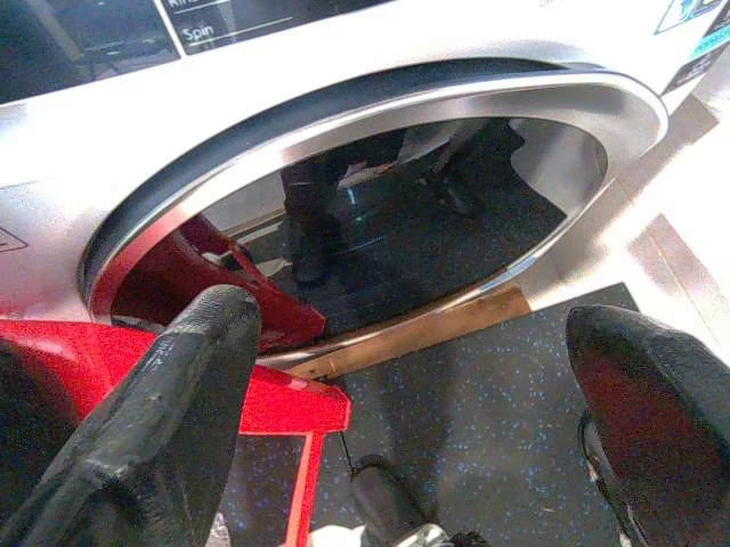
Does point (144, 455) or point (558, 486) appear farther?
point (558, 486)

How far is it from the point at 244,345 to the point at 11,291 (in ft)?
0.839

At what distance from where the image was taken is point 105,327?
10.13 inches

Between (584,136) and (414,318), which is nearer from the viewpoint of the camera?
(584,136)

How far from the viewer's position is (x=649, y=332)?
76 mm

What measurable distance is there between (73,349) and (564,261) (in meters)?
0.759

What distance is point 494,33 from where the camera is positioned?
0.206 meters

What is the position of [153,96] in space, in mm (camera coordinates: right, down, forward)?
(-83, -67, 177)

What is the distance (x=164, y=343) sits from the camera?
0.229 feet

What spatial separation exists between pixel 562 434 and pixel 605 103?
0.509 m

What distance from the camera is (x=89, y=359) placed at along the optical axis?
0.243 meters

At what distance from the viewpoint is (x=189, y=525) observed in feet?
0.213

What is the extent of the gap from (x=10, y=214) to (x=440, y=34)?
0.685 ft

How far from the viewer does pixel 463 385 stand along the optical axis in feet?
2.158

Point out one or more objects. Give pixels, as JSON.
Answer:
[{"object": "washer door", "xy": [376, 228]}]

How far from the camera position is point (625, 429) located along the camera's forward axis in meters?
0.081

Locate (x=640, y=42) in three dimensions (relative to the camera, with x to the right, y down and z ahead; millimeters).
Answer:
(150, -126, 253)

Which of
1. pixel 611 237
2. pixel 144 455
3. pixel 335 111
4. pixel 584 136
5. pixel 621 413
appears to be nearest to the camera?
pixel 144 455
